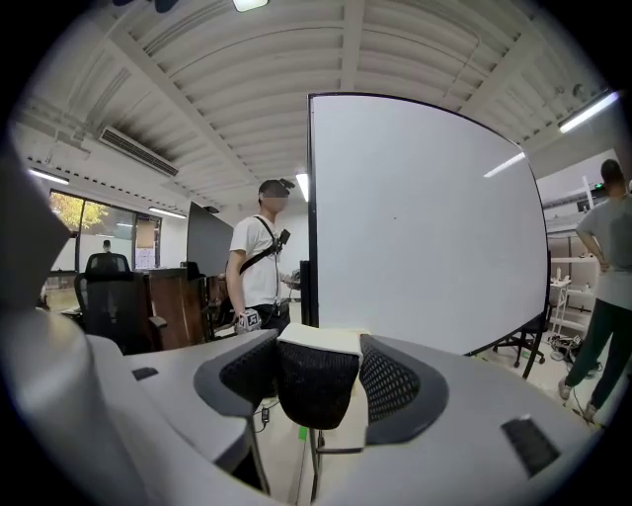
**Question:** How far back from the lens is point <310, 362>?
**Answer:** roughly 8.5 centimetres

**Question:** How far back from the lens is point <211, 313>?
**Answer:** roughly 145.6 centimetres

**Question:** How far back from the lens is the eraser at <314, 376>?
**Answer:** roughly 8.2 centimetres

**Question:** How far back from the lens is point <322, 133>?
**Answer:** roughly 37.2 centimetres

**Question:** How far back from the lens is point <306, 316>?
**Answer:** roughly 35.3 centimetres

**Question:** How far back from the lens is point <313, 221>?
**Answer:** roughly 36.5 centimetres

